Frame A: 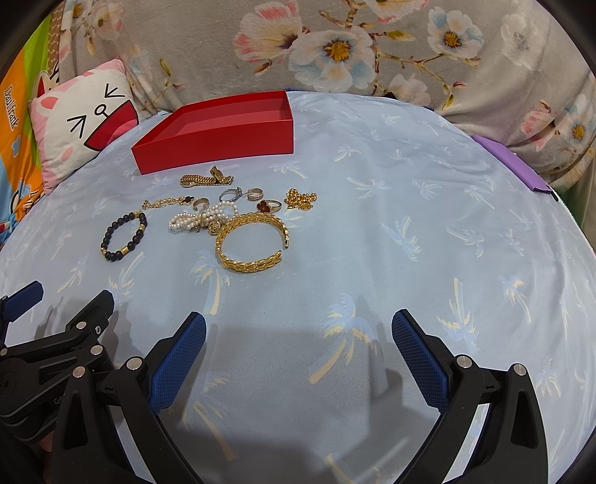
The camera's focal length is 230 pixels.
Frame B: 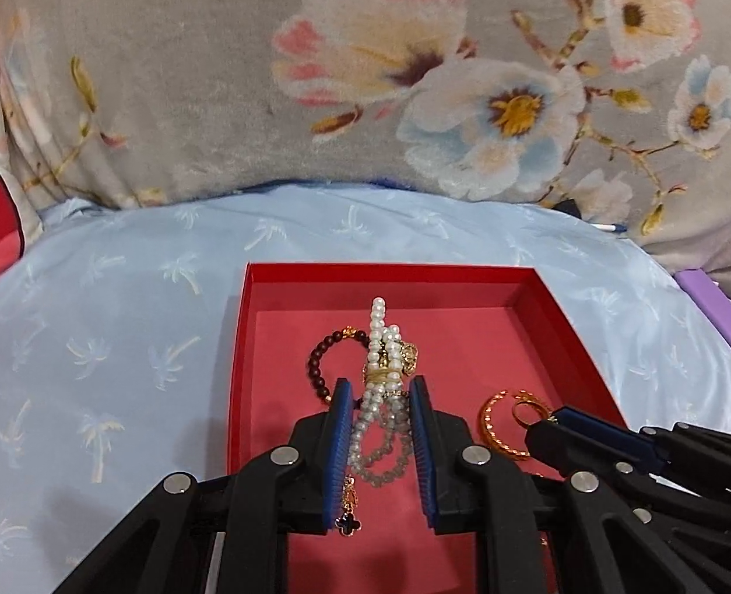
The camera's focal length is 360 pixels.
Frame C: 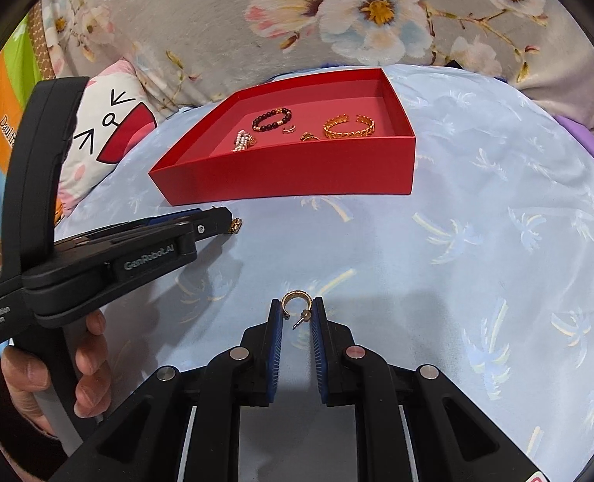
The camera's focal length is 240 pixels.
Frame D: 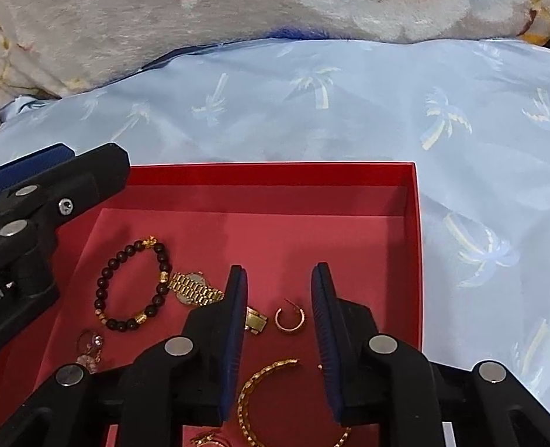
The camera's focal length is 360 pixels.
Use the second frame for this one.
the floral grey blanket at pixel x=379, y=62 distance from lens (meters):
0.292
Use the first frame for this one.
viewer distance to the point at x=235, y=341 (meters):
0.127
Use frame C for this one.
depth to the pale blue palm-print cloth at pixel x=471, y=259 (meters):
0.120
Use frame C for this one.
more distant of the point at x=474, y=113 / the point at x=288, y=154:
point at x=474, y=113
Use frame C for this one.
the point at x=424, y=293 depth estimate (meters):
0.117
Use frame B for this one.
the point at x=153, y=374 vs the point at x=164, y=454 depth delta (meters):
0.039
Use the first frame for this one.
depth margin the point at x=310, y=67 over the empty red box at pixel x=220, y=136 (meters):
0.198
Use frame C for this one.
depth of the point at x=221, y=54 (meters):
0.413
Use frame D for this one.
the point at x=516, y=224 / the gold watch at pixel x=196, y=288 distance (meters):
0.199
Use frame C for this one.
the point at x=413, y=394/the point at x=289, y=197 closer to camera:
point at x=413, y=394
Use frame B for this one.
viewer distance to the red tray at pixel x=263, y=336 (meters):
0.263
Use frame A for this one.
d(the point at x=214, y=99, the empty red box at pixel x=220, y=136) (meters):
0.246
